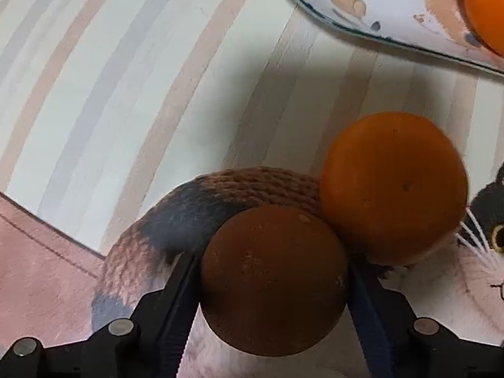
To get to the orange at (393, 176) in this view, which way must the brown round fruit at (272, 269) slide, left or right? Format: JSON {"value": "right"}
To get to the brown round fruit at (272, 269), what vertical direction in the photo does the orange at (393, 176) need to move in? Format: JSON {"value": "down"}
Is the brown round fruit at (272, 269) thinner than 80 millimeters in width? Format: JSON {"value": true}
